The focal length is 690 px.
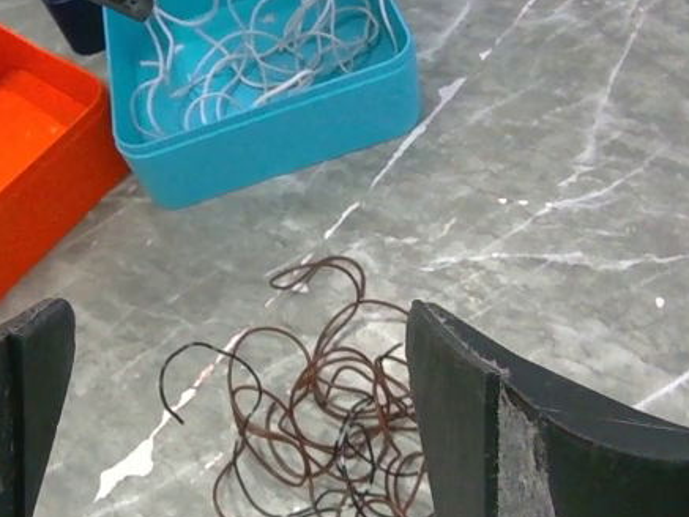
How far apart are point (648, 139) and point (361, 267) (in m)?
0.174

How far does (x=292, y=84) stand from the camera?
462mm

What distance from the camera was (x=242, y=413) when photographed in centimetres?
34.7

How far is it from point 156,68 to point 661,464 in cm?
49.4

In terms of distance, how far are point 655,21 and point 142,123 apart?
0.339m

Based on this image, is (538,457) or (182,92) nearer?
(538,457)

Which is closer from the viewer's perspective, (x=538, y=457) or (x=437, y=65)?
(x=538, y=457)

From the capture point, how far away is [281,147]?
40.7cm

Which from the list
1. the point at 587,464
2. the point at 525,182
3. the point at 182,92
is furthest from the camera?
the point at 182,92

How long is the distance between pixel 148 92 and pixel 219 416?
255 millimetres

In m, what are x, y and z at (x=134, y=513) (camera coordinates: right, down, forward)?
(-0.103, 0.125, 0.329)

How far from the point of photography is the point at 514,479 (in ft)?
0.292

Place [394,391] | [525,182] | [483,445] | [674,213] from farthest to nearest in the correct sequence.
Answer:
[525,182], [674,213], [394,391], [483,445]

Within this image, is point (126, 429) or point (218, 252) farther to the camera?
point (218, 252)

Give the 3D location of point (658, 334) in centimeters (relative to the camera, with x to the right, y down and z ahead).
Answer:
(14.5, 3.5, 33.9)

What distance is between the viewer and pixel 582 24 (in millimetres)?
452

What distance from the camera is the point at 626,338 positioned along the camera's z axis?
339mm

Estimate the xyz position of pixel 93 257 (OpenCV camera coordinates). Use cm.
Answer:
(-15.8, 0.0, 41.6)

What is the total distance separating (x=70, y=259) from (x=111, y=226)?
0.109ft

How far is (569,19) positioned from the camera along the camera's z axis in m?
0.456

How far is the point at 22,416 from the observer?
0.115 meters

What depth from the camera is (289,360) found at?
36.0cm

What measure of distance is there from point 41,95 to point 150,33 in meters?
0.097
